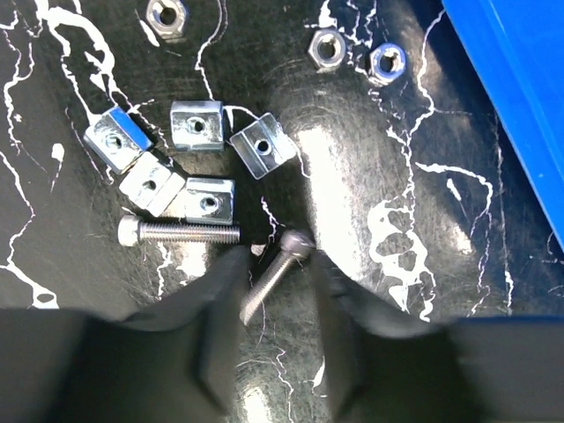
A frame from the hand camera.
Q: To help someone find the silver nut at column 328, row 46, should I tell them to look right of the screw at column 134, row 231 in the image?
A: yes
Q: Would cropping away the left half of the photo leave the small hex nut at column 390, row 55 in it?
A: yes
Q: Reading this photo right to left, which comes first, the small hex nut at column 390, row 55 or the screw at column 134, row 231?
A: the small hex nut
Q: With y measured upward from the image's bottom edge, which of the silver nut at column 328, row 46 or the screw at column 134, row 231 comes first when sorting by y ascending?
A: the screw
